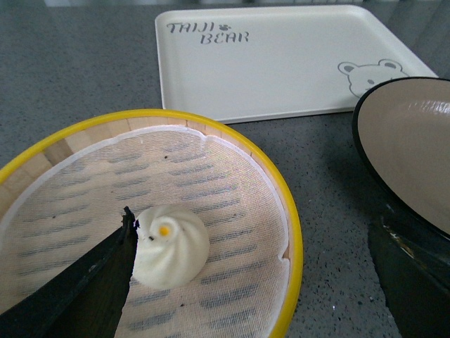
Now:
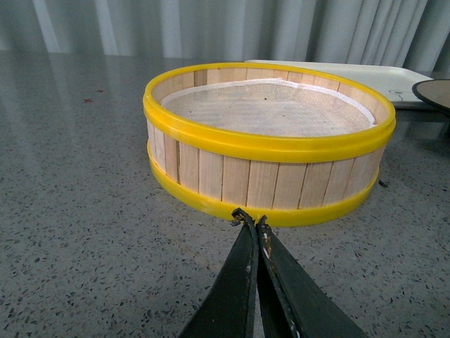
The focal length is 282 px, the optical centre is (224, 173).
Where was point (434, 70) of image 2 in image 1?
[401, 1]
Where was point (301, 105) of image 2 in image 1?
[211, 165]
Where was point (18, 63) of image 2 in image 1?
out of view
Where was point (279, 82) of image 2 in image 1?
[181, 129]
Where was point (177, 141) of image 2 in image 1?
out of view
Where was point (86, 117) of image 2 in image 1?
out of view
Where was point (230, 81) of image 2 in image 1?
[112, 137]
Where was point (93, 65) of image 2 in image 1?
out of view
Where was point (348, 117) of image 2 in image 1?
[264, 203]
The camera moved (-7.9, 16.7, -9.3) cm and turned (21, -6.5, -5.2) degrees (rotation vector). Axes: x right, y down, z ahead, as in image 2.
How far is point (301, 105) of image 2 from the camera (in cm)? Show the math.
Match in image 1: (211, 165)
Lens distortion: small
Corrected for the turn = (211, 165) rotated by (-21, 6.5, 5.2) degrees = (239, 272)
Shift in y = 272 - 105 = 167 px
Pixels from centre = 272 - 173 = 99 px
Depth = (focal length * move down - pixels from centre * move ahead) / shift = (282 * 16.7 - 99 * (-9.3)) / 167 = (4709.4 - (-920.7)) / 167 = 5630.1 / 167 = 33.7 cm
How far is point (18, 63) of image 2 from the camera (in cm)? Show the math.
Match in image 1: out of view, so can't triangulate
Depth by eye ≈ 57.6 cm
